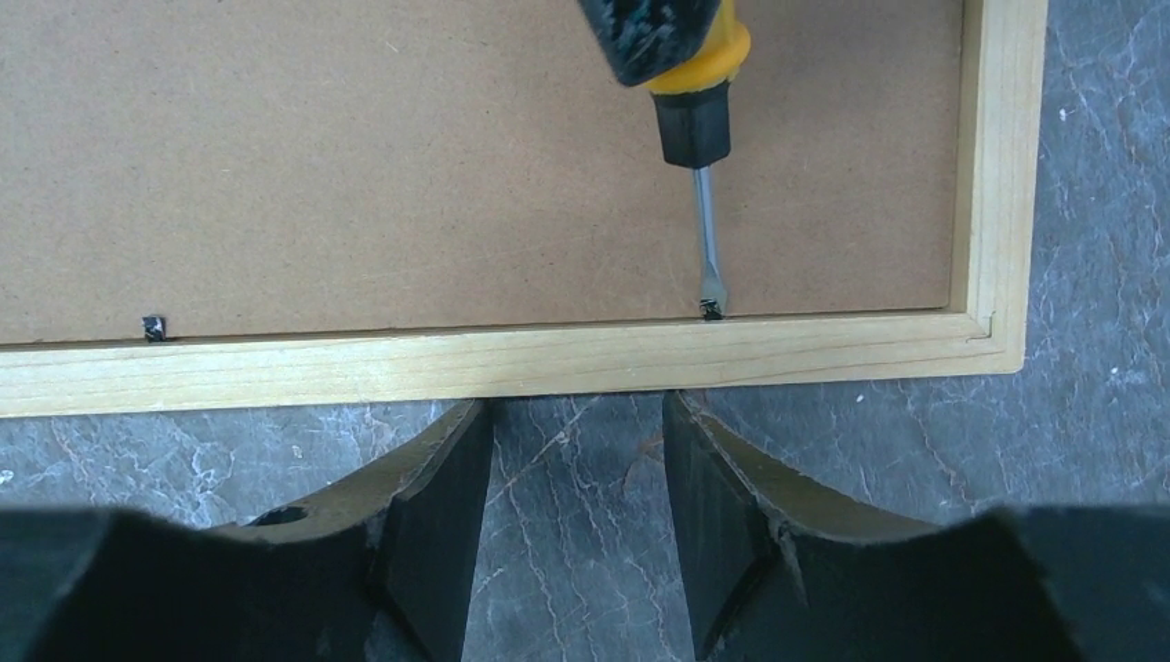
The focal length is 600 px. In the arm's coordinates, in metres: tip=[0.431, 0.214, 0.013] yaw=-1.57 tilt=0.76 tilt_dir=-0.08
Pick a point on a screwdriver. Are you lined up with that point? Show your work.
Screwdriver: pixel (689, 90)
Where the gripper would land if lowered straight down: (574, 395)
Gap right in the image ~ 0.014 m
Gap up in the image ~ 0.060 m
Image right, in the arm's axes = (cos(yaw), sin(yaw)) = (cos(-1.57), sin(-1.57)) = (0.001, -1.000)
Image up, in the arm's axes = (-sin(yaw), cos(yaw)) = (1.000, 0.001)
Move = gap right * image right + gap up * image up = 0.014 * (0.001, -1.000) + 0.060 * (1.000, 0.001) = (0.060, -0.014) m
New position = tip + move = (0.431, 0.214) + (0.060, -0.014) = (0.491, 0.200) m
Distance to move = sqrt(0.060**2 + (-0.014)**2) = 0.062 m
Lined up (within 0.02 m)? 0.062 >= 0.02, so no
